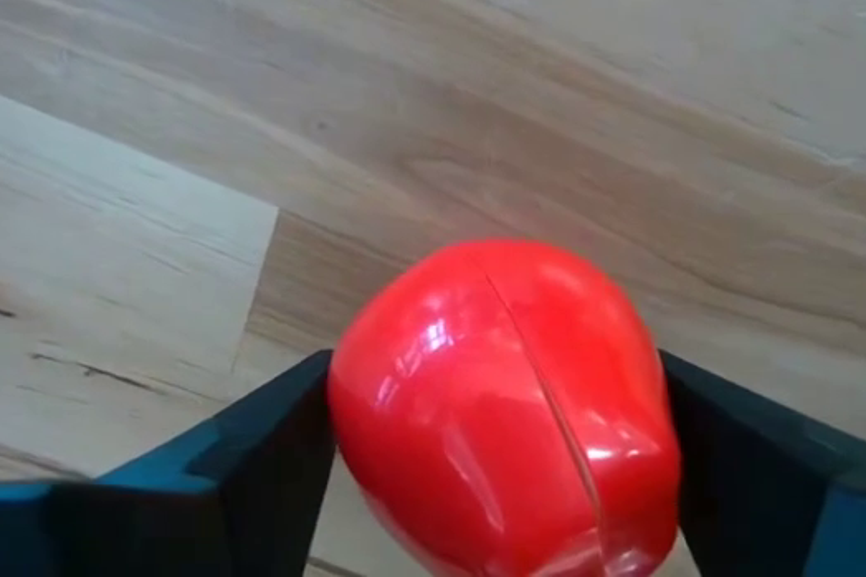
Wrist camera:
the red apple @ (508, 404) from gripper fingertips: 34 millimetres.
